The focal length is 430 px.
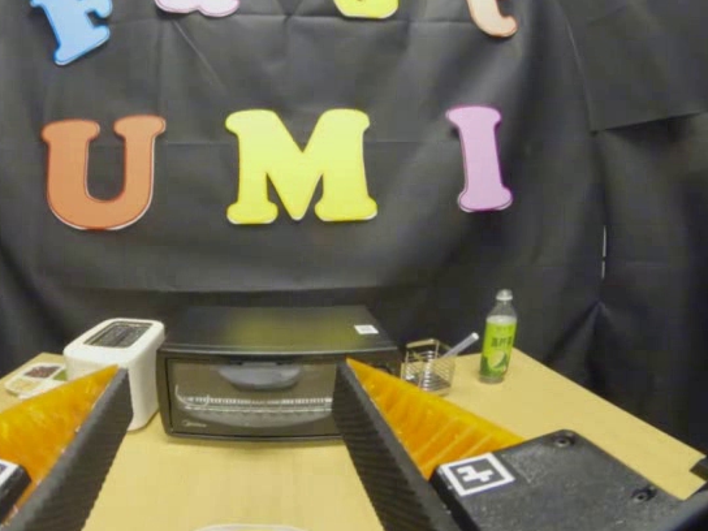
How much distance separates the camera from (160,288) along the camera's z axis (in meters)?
0.85

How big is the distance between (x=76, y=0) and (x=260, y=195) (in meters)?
0.84

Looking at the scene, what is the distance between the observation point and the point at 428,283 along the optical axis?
1.00 m

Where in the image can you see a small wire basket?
[427, 366]

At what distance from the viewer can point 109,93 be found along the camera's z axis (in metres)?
0.82

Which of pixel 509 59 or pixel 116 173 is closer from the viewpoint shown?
pixel 116 173

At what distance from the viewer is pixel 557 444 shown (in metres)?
0.09

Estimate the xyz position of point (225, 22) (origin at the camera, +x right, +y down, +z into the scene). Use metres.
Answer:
(-0.292, -0.705, 0.881)

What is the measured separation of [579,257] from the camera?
1111 mm

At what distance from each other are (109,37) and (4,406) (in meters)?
1.02

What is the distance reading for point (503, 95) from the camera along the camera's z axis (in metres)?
1.04

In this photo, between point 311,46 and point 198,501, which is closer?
point 198,501

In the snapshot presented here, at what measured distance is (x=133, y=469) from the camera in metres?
0.45

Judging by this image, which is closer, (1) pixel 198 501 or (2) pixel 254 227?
(1) pixel 198 501

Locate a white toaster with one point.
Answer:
(117, 357)

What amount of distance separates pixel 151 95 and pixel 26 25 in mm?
501

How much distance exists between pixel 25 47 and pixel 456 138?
3.887ft

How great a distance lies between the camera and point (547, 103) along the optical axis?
107.7 cm

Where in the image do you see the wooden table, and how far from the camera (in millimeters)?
(191, 493), 428 millimeters

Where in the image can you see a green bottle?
[499,337]

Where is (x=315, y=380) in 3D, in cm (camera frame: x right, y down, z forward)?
(-4.2, 17.1, 53.3)
